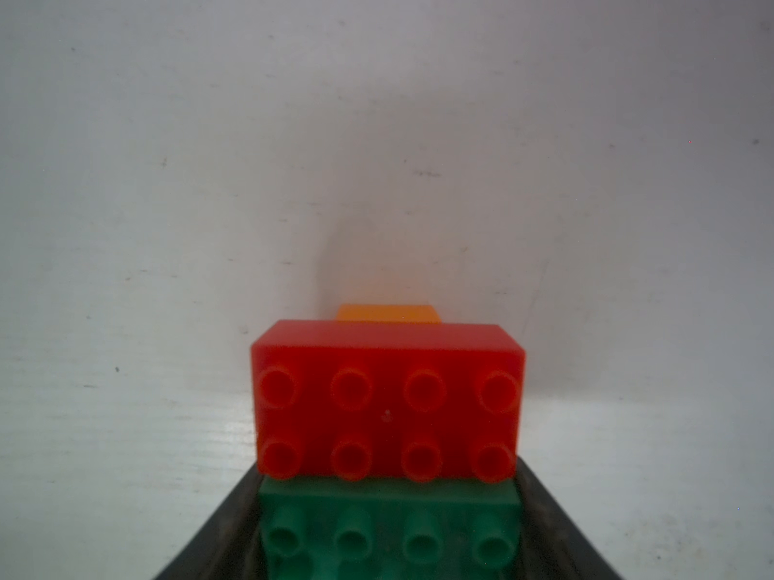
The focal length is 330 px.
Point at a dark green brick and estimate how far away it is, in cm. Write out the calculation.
Pixel: (392, 537)
Edges: (260, 529), (521, 529)
Size in pixels = 521 - 260 = 261 px
Physical size ~ 5.5 cm
Distance from the camera = focal length * physical size / size in pixels = 330 * 5.5 / 261 = 7.0 cm
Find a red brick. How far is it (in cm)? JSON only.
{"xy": [387, 402], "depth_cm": 6.7}
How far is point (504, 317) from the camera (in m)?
0.114
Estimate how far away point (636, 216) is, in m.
0.109
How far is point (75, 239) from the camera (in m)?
0.101
